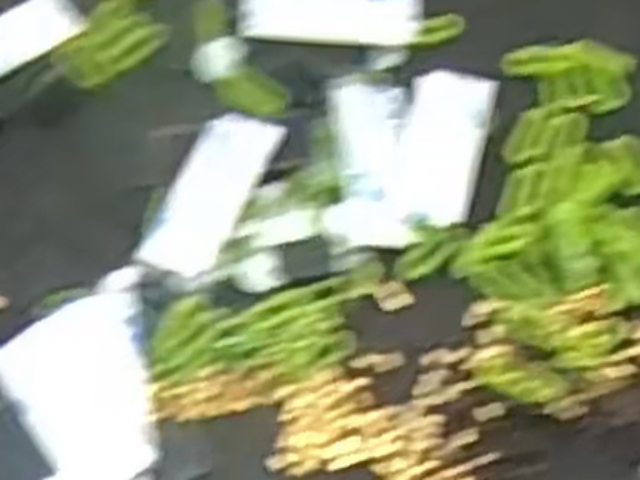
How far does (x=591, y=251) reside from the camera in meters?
0.332

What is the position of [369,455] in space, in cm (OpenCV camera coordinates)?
(1.3, 5.7, 31.0)

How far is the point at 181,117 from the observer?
0.354m

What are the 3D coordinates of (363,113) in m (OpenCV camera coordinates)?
(0.013, -0.038, 0.350)

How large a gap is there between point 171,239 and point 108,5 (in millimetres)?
87

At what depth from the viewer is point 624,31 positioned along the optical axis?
36.8 centimetres

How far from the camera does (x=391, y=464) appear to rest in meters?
0.309

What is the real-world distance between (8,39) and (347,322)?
142 mm

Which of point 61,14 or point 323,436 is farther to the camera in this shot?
point 61,14

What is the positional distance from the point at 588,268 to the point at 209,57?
13.1 cm

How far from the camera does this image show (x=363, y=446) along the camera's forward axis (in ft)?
1.020

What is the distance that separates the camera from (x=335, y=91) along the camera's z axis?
0.352 meters

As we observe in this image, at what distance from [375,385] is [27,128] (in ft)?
0.423

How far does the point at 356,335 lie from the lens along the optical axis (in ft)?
1.064

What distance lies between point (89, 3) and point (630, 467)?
0.703 ft

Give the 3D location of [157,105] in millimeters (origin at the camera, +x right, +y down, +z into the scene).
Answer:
(-49, -41, 355)

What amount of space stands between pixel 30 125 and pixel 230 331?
0.090 meters

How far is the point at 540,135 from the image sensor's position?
1.154 feet

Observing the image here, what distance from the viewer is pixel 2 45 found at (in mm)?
366
